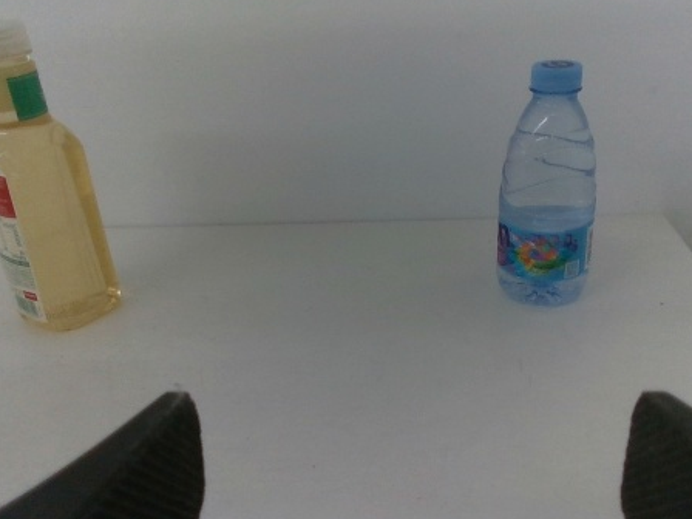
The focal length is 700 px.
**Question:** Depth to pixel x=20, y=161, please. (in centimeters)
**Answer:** Its depth is about 45.1 cm.

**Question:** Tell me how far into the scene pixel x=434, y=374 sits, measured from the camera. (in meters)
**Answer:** Approximately 0.433 m.

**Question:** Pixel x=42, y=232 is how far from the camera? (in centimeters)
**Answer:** Pixel x=42, y=232 sits about 47.3 cm away.

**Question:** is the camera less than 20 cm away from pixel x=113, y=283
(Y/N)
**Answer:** N

